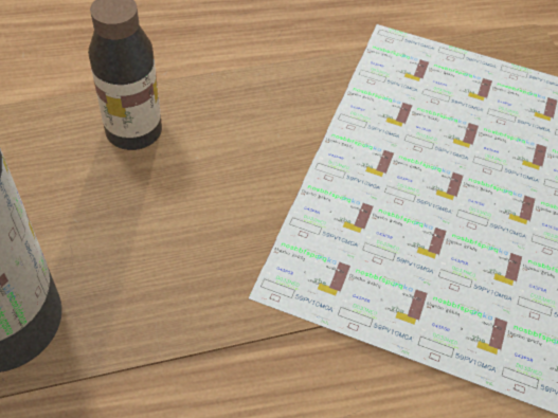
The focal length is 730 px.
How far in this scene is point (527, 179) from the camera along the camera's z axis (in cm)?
55.6

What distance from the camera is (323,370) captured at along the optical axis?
461mm

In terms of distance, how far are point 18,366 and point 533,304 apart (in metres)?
0.336

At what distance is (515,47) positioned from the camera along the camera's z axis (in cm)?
64.1

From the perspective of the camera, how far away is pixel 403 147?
1.861ft

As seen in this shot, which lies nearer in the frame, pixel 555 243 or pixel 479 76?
pixel 555 243

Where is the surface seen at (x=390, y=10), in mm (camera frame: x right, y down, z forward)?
(101, -181, 665)

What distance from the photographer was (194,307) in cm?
47.9

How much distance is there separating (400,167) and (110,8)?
24.0 cm

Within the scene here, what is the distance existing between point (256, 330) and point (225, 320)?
0.072 ft

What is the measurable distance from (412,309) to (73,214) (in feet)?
0.802

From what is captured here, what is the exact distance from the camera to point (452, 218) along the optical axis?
1.742 ft

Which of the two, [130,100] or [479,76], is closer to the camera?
[130,100]

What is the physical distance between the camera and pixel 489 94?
60.5 centimetres

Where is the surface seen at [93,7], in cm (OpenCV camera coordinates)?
(-11.9, -13.0, 46.8)

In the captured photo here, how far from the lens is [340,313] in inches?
18.96
